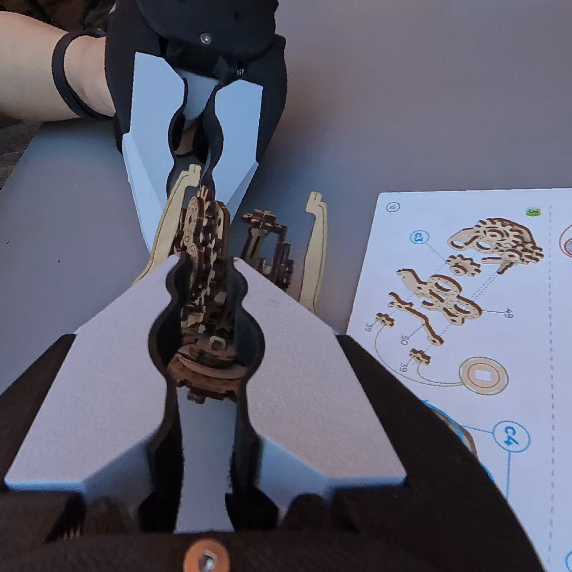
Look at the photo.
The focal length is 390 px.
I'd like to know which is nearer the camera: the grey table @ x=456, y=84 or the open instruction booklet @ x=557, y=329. open instruction booklet
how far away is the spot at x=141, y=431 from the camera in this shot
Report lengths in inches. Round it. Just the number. 3
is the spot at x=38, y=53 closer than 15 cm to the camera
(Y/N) N
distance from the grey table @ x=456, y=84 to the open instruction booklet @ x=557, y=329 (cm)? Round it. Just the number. 15
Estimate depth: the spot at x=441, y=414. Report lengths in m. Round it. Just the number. 0.16
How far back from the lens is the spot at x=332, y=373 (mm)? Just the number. 87
